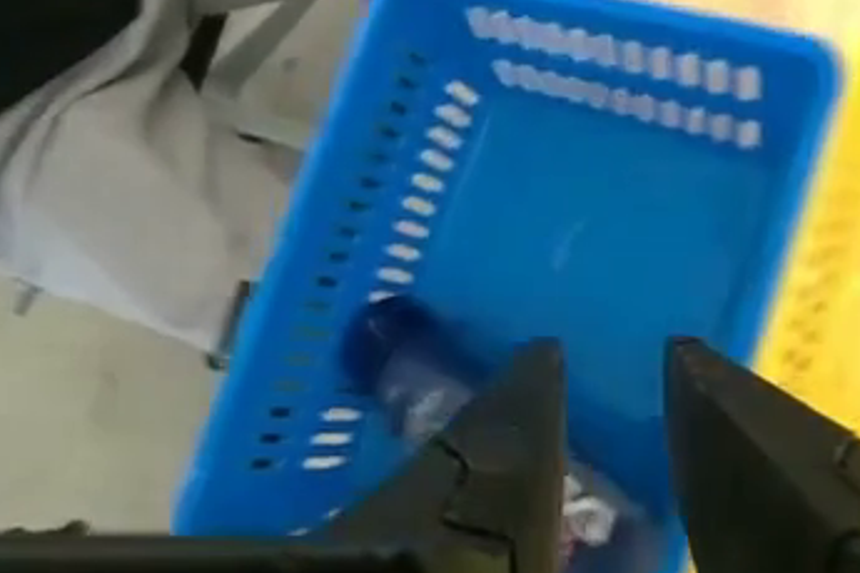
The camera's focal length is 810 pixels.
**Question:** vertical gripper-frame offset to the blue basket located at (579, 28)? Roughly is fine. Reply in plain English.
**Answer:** Nudge it 3 centimetres up.

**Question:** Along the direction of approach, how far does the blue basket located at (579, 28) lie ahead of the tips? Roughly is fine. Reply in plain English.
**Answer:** Looks like 10 centimetres.

